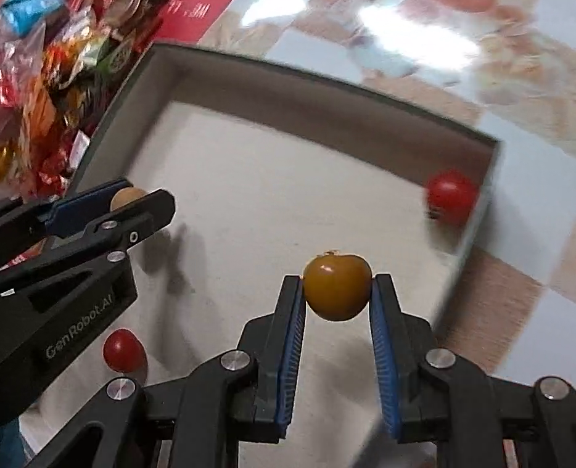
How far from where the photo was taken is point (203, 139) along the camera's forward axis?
215mm

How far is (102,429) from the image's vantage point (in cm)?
5.9

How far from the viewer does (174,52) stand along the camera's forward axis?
0.680 feet

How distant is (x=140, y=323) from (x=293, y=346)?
0.484 ft

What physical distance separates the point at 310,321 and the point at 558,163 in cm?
14.0

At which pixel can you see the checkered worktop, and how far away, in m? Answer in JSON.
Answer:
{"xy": [560, 31], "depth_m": 0.150}

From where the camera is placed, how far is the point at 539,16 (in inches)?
6.13

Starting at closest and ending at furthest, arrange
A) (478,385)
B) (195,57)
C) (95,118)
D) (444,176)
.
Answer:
(478,385) < (444,176) < (195,57) < (95,118)

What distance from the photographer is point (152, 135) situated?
23.2 cm

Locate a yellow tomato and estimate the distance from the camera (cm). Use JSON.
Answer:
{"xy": [337, 287], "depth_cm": 11.1}

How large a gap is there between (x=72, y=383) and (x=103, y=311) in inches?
6.34

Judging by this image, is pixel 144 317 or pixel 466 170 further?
pixel 144 317

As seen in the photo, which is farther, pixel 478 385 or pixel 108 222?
pixel 108 222

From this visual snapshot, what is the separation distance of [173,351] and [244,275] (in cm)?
6.0

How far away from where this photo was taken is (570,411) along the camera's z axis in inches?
2.02

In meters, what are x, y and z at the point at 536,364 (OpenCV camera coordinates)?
(0.106, 0.061, 0.134)

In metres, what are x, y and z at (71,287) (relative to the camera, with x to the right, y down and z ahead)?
(-0.073, 0.019, 0.112)

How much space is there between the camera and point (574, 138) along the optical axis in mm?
142

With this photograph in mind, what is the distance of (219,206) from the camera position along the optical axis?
0.659 ft
